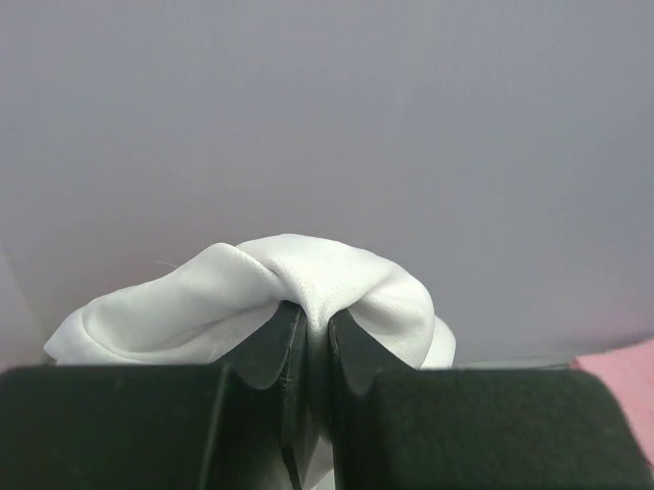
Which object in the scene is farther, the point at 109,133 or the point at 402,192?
the point at 402,192

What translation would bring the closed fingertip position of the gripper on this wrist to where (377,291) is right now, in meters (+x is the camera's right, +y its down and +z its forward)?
(0.023, -0.002, -0.002)

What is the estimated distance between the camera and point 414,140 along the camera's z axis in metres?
0.409

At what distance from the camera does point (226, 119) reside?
1.161ft

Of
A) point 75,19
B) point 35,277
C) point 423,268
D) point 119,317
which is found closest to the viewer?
point 119,317

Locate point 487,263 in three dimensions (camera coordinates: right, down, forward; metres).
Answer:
(0.244, 0.022, 0.577)

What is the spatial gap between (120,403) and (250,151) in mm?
366

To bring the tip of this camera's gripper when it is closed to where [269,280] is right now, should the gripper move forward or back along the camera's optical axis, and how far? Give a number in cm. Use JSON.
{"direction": "back", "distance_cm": 1.8}

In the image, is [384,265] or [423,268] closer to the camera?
[384,265]

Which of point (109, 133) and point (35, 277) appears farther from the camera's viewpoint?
point (35, 277)

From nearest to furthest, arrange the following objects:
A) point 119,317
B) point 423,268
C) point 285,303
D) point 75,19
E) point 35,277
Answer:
point 285,303 → point 119,317 → point 75,19 → point 35,277 → point 423,268

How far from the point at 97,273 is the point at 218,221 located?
0.148 meters

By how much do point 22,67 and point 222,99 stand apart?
0.474 feet

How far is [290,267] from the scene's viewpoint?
129 mm

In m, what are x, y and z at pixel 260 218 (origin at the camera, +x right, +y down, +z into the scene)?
(-0.064, -0.032, 0.436)

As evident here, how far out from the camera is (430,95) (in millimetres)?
377

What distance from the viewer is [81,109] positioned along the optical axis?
1.053 ft

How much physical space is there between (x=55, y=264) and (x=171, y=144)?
192 mm

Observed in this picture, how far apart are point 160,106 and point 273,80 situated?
0.097m

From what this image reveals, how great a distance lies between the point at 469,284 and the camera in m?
0.600

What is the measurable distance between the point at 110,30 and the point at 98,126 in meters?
0.079

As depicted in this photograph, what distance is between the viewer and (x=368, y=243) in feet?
1.631

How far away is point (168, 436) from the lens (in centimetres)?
3.1

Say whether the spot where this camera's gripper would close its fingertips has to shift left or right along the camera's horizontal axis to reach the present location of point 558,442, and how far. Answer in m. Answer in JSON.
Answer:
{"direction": "right", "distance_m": 0.019}

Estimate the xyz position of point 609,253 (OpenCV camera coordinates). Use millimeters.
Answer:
(461, 8, 629)

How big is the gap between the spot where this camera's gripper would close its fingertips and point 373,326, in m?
0.025

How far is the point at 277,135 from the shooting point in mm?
374
